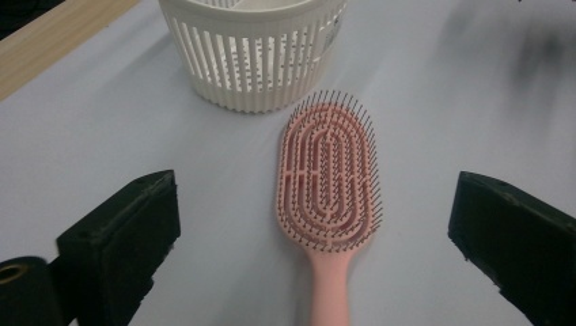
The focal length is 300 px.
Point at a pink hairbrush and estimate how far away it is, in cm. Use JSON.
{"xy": [329, 211], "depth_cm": 20.4}
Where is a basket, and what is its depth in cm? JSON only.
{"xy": [253, 44], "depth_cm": 18.2}
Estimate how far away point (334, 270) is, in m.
0.179
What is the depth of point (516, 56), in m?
0.313
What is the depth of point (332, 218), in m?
0.202
